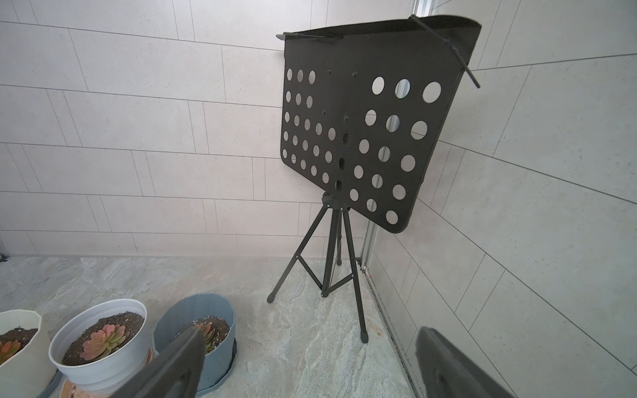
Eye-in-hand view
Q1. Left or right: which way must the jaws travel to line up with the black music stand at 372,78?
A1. Right.

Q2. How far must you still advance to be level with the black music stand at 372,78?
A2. 0.340m.

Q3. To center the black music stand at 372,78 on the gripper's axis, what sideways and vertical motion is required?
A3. 0.096m to the right, 0.106m up.

